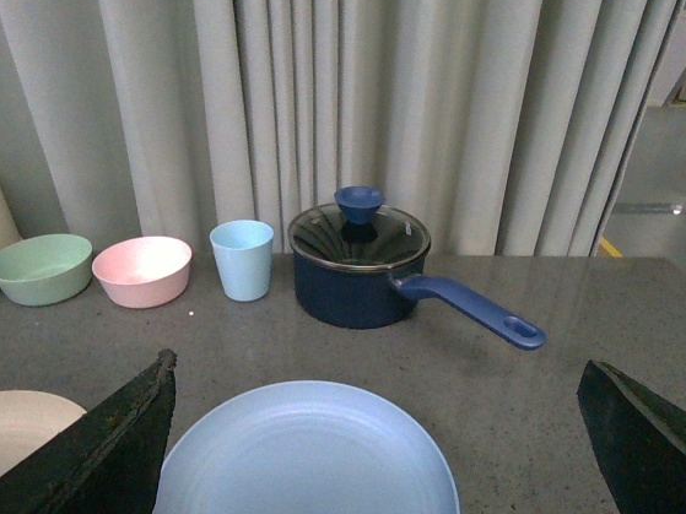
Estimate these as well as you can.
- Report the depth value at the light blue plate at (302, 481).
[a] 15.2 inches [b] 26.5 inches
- a
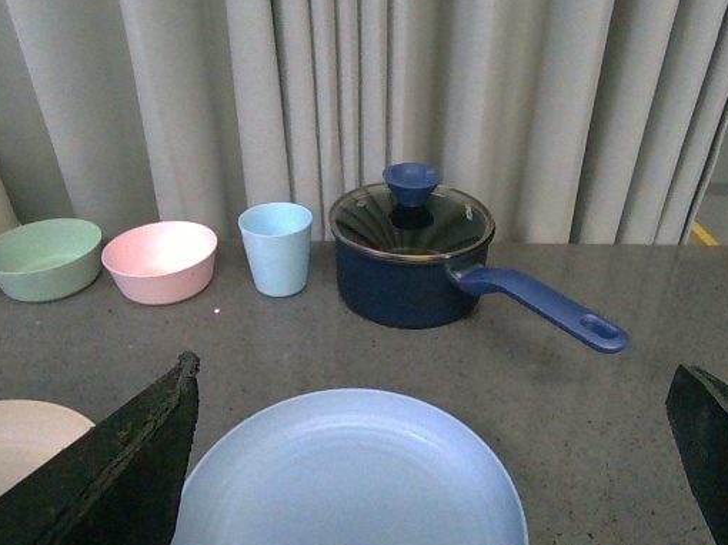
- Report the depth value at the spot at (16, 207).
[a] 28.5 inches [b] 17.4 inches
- a
